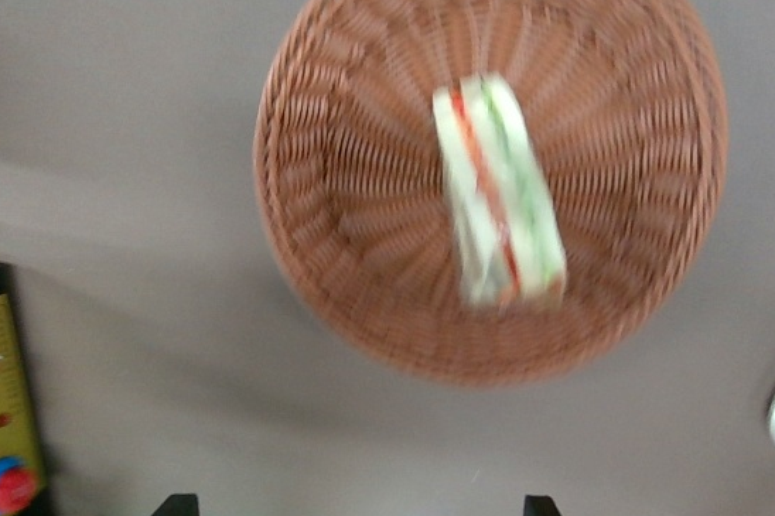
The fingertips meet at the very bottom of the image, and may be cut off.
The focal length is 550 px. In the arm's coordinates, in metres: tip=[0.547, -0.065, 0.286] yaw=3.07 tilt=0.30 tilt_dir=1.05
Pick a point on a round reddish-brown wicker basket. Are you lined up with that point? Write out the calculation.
Round reddish-brown wicker basket: pixel (608, 64)
Where the gripper would land: (436, 242)
Gap right in the image: about 0.110 m
Gap up in the image: about 0.121 m
Image right, in the arm's axes = (cos(yaw), sin(yaw)) = (cos(3.07), sin(3.07)) = (-0.997, 0.072)
Image up, in the arm's axes = (-sin(yaw), cos(yaw)) = (-0.072, -0.997)
Move = gap right * image right + gap up * image up = 0.110 * (-0.997, 0.072) + 0.121 * (-0.072, -0.997) = (-0.118, -0.113) m
Target = tip + move = (0.547, -0.065) + (-0.118, -0.113) = (0.429, -0.178) m
Distance to move = sqrt((-0.118)^2 + (-0.113)^2) = 0.163 m
Lined up (within 0.02 m)? 0.163 >= 0.02, so no
